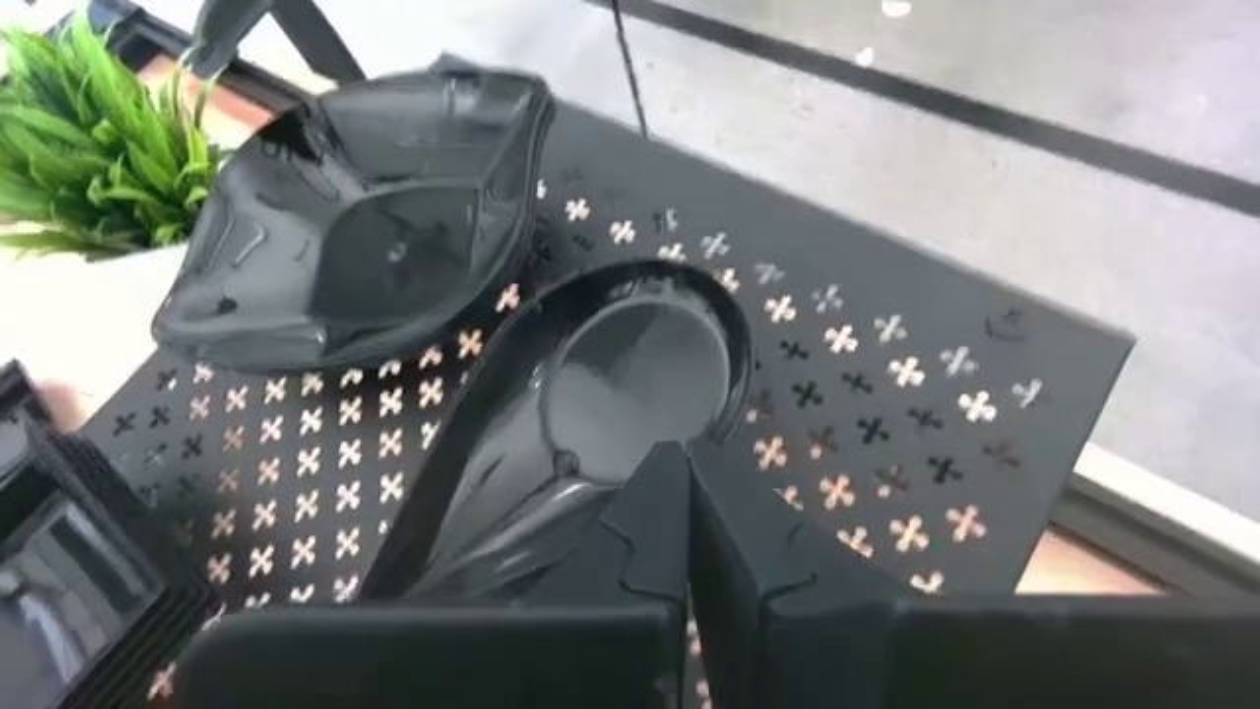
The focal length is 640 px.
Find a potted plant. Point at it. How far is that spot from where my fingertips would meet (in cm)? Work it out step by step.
Where the fingertips would meet: pixel (687, 467), depth ≈ 10.9 cm
Potted plant: pixel (111, 158), depth ≈ 26.8 cm
Ahead = object depth − fingertip depth = 26.8 − 10.9 = 15.9 cm
Right of the fingertips ≈ -22.8 cm
Down from the fingertips ≈ -10.3 cm
Total distance = √(ahead² + right² + down²) = √(15.9² + (-22.8)² + (-10.3)²) = 29.6 cm
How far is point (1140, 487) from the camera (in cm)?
23.1
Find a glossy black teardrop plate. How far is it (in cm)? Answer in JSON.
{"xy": [365, 223], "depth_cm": 17.4}
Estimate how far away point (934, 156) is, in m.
1.275
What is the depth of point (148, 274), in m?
0.317
